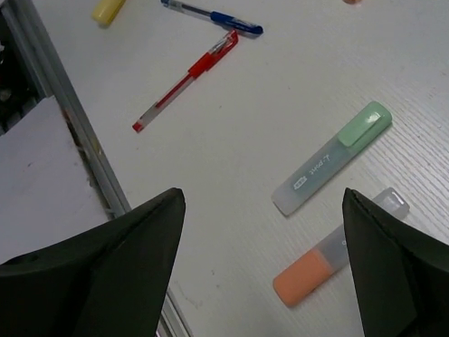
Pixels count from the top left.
If pixel rows were numbered from the bottom of the photo upward, which of the orange highlighter located at (337,260) or the green highlighter located at (332,158) would sit on a higher-numbered row? Answer in JSON.
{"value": "the green highlighter"}
If a plan requires the green highlighter located at (332,158) to be left of the gripper in the camera view, is that requirement met? Answer in JSON.
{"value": "no"}
